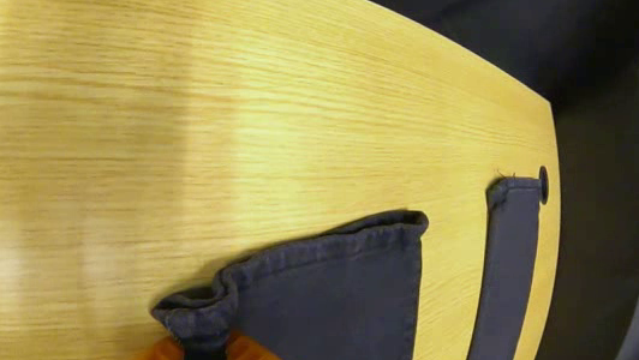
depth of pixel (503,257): 0.375 metres.
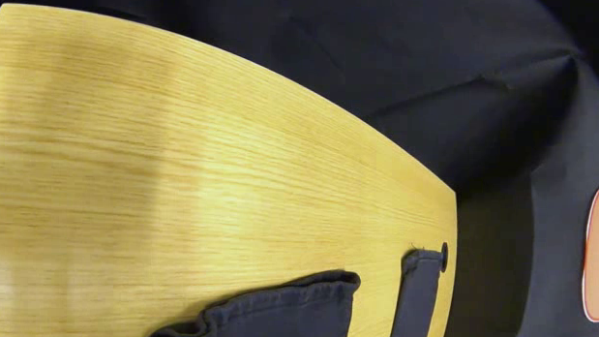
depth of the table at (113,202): 0.113 metres.
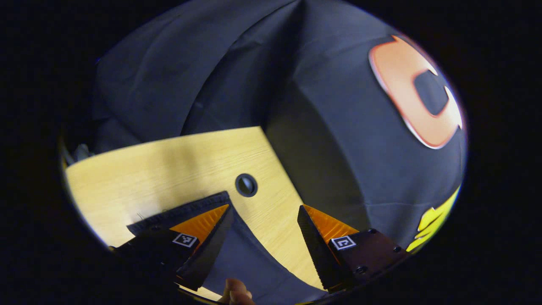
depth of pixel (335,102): 0.255 metres.
